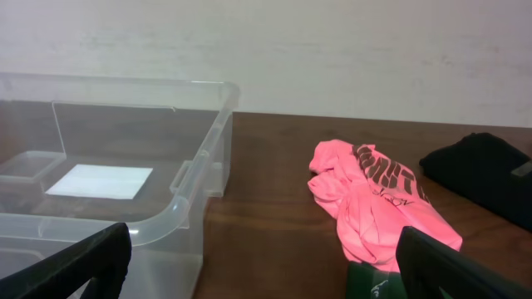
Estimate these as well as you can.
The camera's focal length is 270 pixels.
> With 120 millimeters more along my pointing direction, would I still be short of the pink garment at (364, 187)? Reply YES or NO.
YES
> What lateral correction lines the TCP up with the container at (152, 124)?
left by 168 millimeters
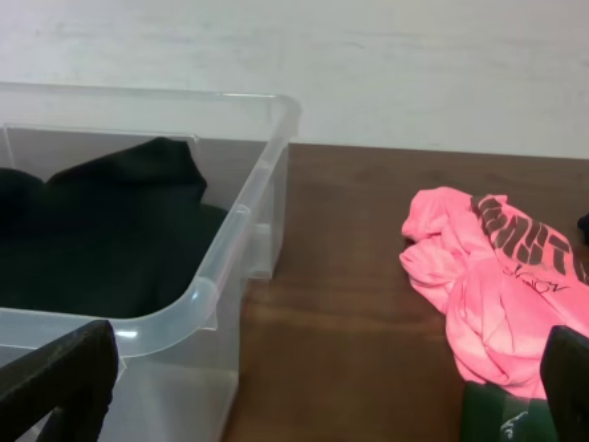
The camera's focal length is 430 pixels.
> With 200 millimeters more along my pointing direction, would I still be short of the container at (36, 129)? Reply YES or NO.
YES
> What lateral correction lines the TCP up with the pink garment at (494, 267)?
right by 124 millimeters
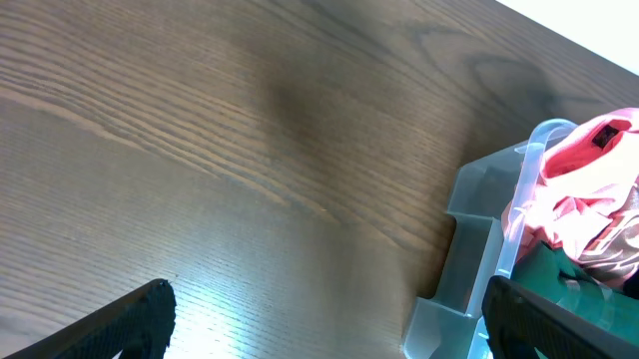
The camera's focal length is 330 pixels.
> With 74 millimeters more along my pointing direction, would I still be short of the container at (446, 334)? Reply YES or NO.
YES
> What lateral correction lines the TCP up with the pink garment at (589, 175)?
right by 204 millimeters
